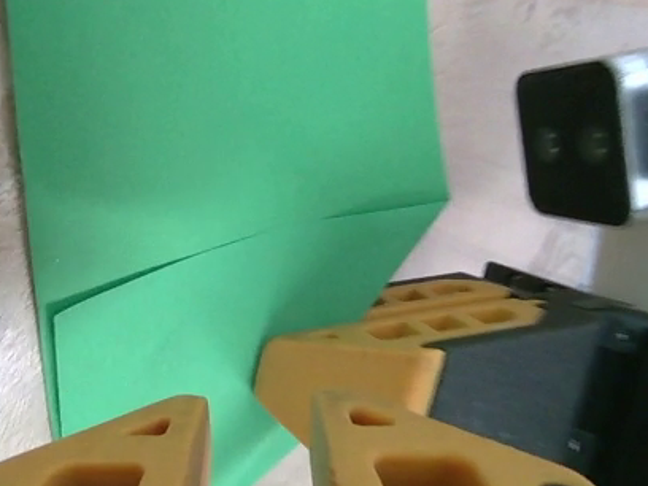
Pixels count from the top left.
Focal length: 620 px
depth excess of the surface at <518, 413> over the surface at <104, 3> ... 0.04 metres.
distance the surface at <537, 24> to the surface at <221, 323> ... 0.20 metres.
distance camera to the surface at <46, 46> ... 0.09 metres.
which nearer the surface at <24, 11> vs the surface at <537, 24> ... The surface at <24, 11>.
